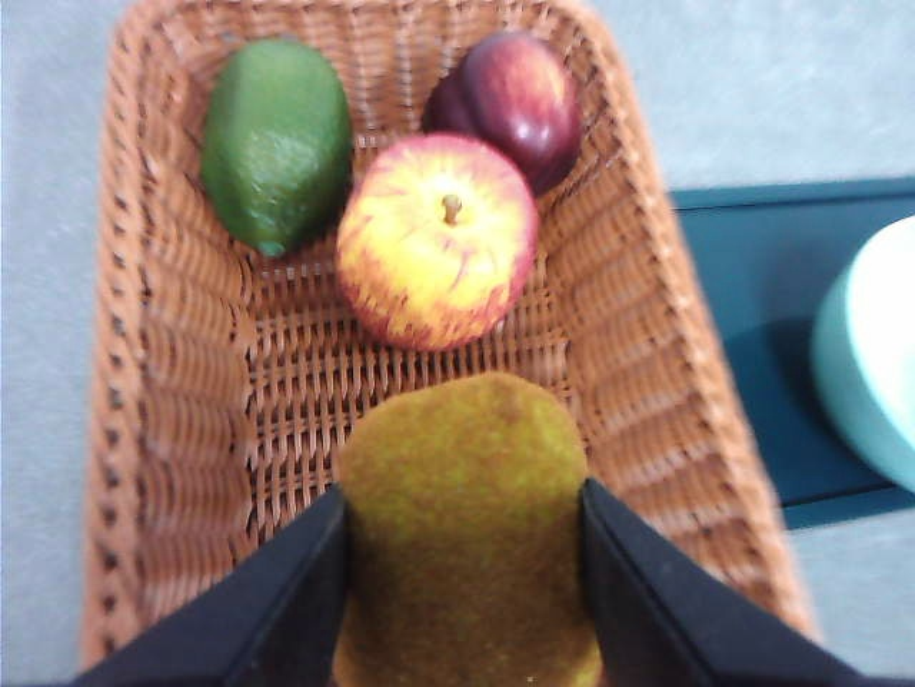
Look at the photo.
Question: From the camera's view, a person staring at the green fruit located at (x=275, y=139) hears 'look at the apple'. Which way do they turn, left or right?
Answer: Right.

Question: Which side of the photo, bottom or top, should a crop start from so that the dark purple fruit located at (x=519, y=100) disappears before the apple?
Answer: Top.

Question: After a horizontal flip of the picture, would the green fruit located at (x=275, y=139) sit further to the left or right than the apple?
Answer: Right.

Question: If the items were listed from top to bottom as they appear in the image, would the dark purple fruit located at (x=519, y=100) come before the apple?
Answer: Yes.

